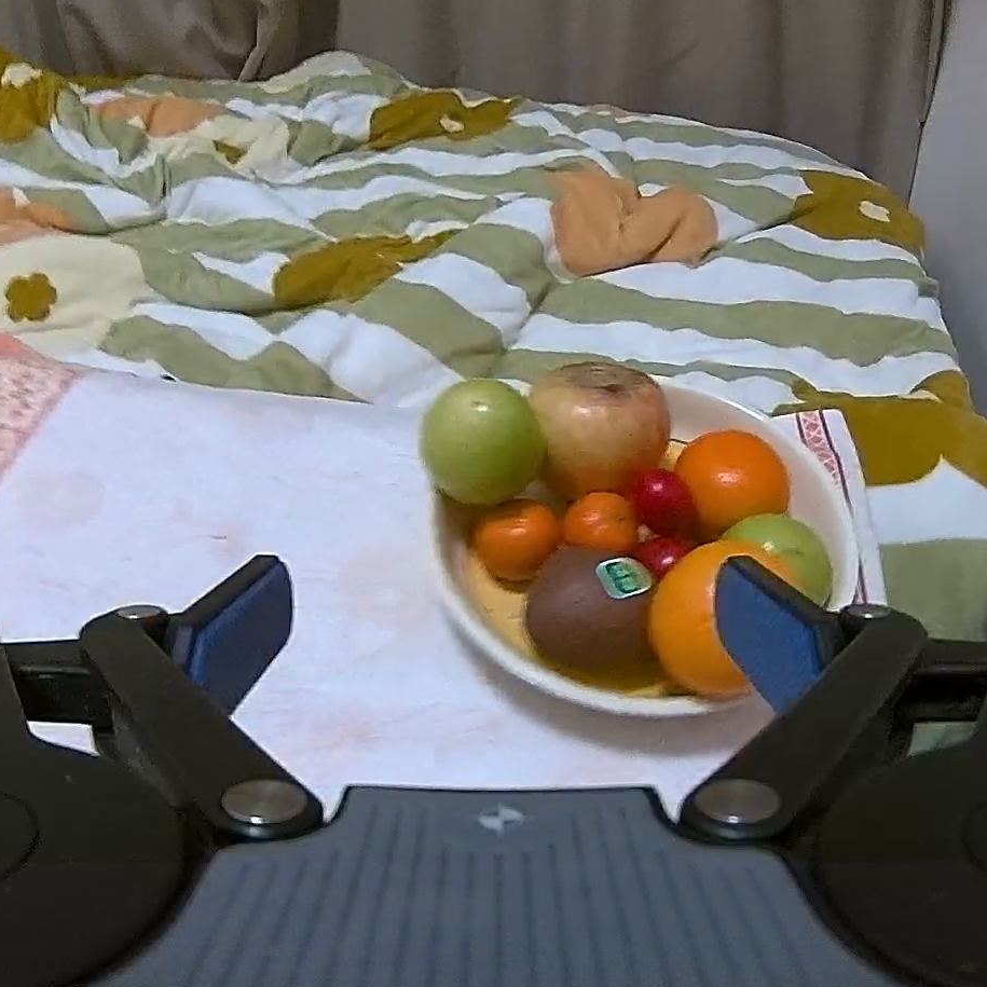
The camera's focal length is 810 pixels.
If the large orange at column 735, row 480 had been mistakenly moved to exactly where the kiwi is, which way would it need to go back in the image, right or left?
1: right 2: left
1: right
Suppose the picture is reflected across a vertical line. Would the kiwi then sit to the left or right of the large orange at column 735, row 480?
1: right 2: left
1: right
